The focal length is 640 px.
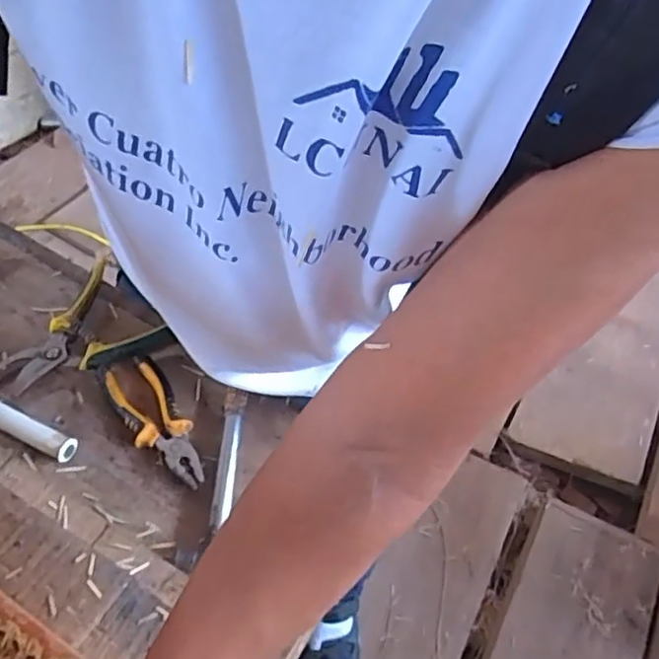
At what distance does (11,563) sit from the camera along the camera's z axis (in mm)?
478

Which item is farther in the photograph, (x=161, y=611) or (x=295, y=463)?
(x=161, y=611)

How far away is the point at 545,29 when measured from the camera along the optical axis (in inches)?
7.07

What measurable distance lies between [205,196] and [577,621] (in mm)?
1250

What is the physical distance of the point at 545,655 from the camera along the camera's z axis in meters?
1.19

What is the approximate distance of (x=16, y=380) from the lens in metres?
0.65

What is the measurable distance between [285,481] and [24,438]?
0.38 meters

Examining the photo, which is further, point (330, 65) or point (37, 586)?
point (37, 586)

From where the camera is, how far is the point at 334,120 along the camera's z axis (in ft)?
0.72

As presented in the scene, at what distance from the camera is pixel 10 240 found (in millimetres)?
773

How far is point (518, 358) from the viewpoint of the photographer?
0.25m

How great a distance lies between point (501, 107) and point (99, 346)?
1.864 feet

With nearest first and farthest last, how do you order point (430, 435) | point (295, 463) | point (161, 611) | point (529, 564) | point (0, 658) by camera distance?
point (430, 435) → point (295, 463) → point (0, 658) → point (161, 611) → point (529, 564)

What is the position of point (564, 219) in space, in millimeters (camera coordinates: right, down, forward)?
(81, -38, 220)

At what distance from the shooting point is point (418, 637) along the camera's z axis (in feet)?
3.94

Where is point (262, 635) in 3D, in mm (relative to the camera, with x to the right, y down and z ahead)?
(-35, 159, 330)

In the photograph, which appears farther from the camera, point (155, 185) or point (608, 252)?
point (155, 185)

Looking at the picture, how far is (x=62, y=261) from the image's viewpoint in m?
0.76

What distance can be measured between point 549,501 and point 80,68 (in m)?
1.35

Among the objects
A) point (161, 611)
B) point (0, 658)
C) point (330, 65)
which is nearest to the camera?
point (330, 65)

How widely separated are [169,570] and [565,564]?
1017 mm

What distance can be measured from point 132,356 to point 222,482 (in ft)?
0.58

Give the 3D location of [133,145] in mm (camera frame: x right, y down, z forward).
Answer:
(-87, -82, 283)
